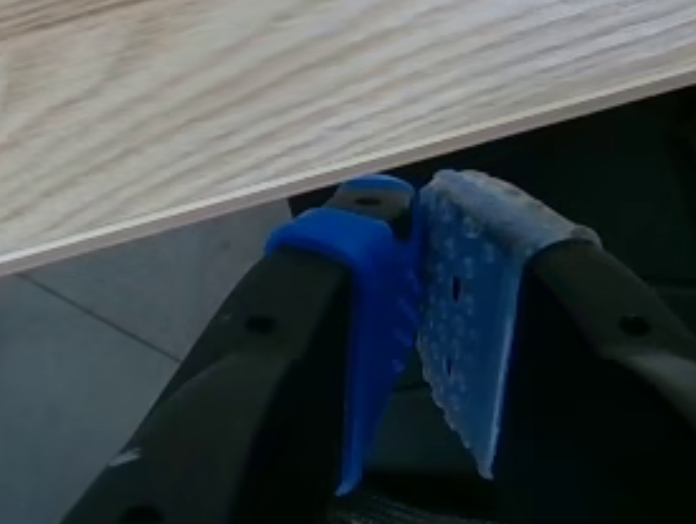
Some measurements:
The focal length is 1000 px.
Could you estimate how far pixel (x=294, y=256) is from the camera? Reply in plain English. It's 10.2 centimetres away.
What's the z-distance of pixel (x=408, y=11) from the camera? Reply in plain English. Pixel (x=408, y=11) sits about 16.6 centimetres away.
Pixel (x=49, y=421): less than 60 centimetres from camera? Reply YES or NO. NO
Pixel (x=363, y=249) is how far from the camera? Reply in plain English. I'd estimate 10.4 centimetres.
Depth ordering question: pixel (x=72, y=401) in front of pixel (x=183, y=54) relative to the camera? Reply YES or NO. NO
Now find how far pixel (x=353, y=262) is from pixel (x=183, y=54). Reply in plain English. 7.8 centimetres
